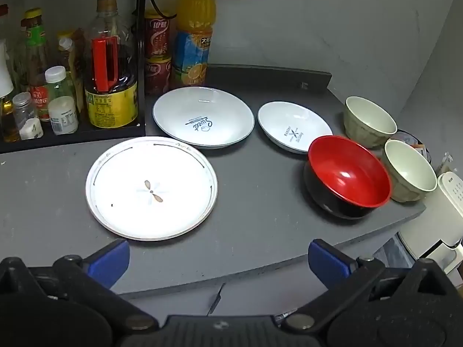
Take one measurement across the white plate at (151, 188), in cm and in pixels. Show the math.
True span ≈ 19.1 cm
Opposite edges: (85, 188), (217, 188)
Apparent span = 217 - 85 = 132 px
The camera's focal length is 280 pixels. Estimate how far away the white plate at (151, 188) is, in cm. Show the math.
Depth = focal length * true span / apparent span = 280 * 19.1 / 132 = 40.5 cm
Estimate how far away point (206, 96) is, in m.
0.568
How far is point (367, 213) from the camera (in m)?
0.381
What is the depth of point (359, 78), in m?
0.813
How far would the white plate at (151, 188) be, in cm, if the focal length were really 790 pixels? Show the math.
Depth = focal length * true span / apparent span = 790 * 19.1 / 132 = 114.3 cm
